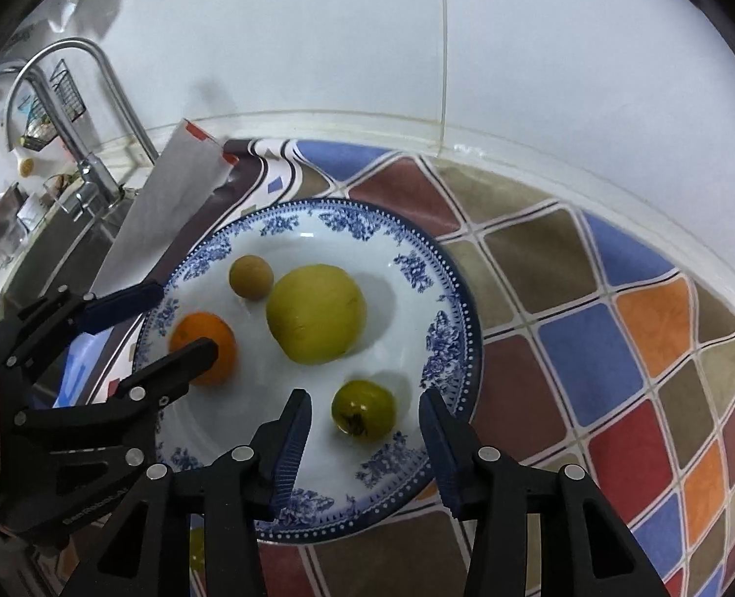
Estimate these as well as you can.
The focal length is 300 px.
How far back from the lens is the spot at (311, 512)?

I'd say 11.1 cm.

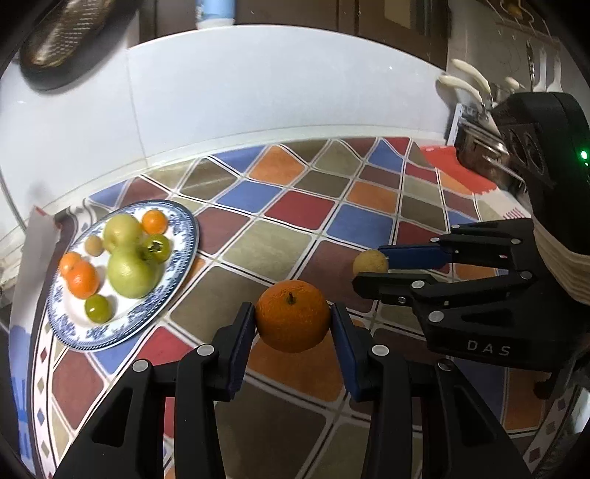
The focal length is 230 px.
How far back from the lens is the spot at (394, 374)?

I'd say 6.3 cm.

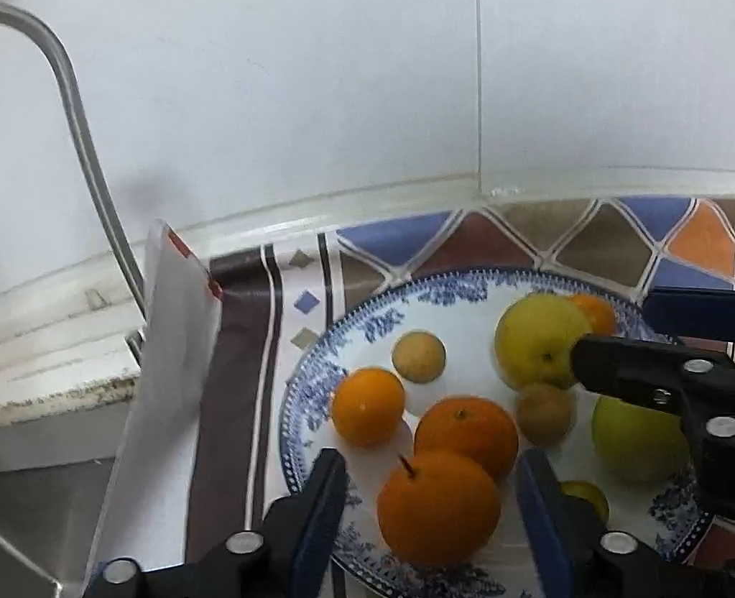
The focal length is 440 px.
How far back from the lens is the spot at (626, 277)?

I'd say 28.5 cm.

